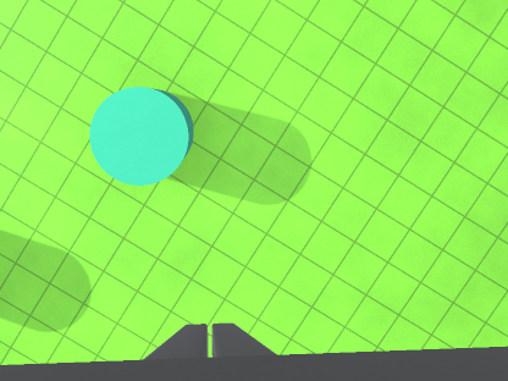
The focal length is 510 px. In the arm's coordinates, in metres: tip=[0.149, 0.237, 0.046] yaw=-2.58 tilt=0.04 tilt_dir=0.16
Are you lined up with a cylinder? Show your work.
Cylinder: pixel (141, 134)
Where the gripper would land: (216, 225)
Offset right in the picture ≈ -0.031 m
Offset up in the picture ≈ 0.050 m
Picture right, in the arm's axes = (cos(yaw), sin(yaw)) = (cos(-2.58), sin(-2.58)) = (-0.846, -0.533)
Picture up, in the arm's axes = (-sin(yaw), cos(yaw)) = (0.533, -0.846)
Move = offset right * picture right + offset up * picture up = -0.031 * (-0.846, -0.533) + 0.050 * (0.533, -0.846) = (0.053, -0.026) m
New position = tip + move = (0.149, 0.237) + (0.053, -0.026) = (0.202, 0.211) m
Distance to move = sqrt(0.053^2 + (-0.026)^2) = 0.059 m
Lined up (within 0.02 m)? 0.059 >= 0.02, so no
